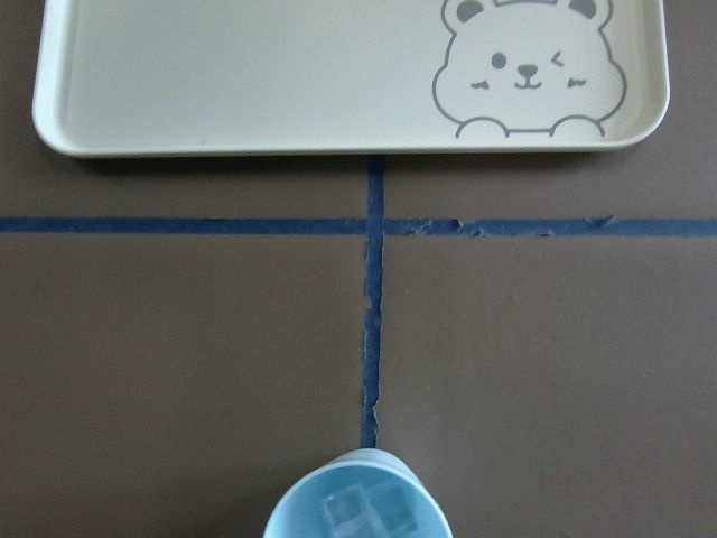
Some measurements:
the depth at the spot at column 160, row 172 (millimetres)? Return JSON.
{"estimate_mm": 321}
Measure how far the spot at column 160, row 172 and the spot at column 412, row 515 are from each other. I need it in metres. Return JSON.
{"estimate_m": 0.246}
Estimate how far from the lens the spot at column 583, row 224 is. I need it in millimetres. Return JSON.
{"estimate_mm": 296}
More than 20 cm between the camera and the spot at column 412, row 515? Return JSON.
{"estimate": true}
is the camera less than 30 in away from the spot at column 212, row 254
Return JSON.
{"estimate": true}
